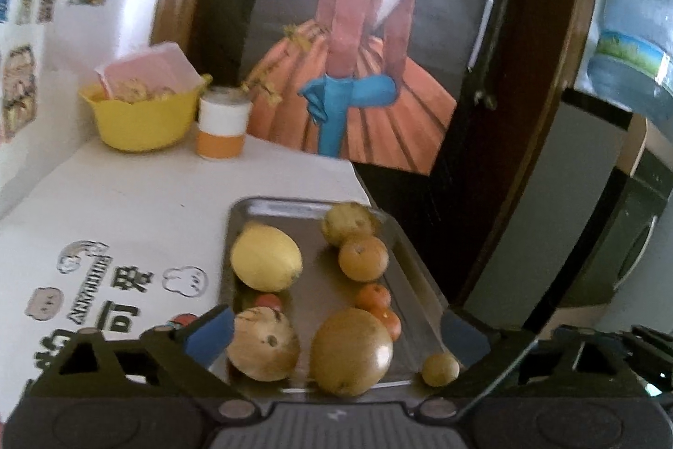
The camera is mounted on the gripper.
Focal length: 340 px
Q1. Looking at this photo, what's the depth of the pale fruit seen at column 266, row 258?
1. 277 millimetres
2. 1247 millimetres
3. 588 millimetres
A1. 1

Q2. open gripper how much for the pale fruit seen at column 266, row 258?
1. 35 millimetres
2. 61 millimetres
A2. 2

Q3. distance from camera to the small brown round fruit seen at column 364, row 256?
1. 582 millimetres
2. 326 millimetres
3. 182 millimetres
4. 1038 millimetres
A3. 2

